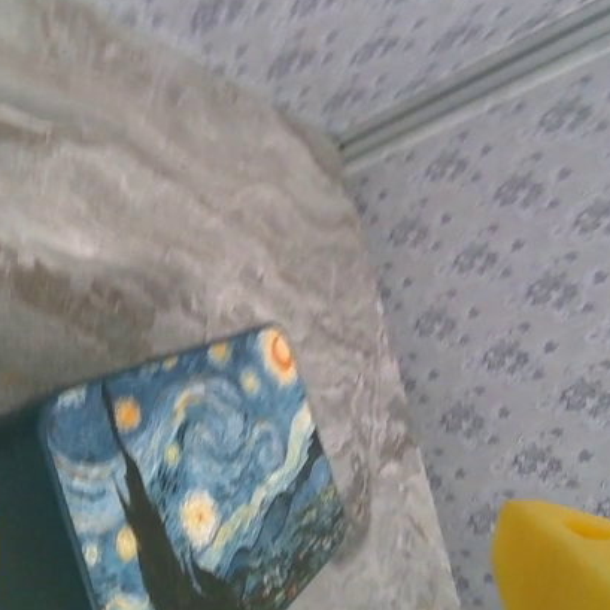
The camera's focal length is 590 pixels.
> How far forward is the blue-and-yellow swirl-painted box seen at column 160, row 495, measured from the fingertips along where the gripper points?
That'd be 107mm.
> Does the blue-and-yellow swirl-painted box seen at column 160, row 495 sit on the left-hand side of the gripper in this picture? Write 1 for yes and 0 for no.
1
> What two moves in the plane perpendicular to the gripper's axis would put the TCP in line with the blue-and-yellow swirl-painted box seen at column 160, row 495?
Go 31mm to the left and 91mm down.
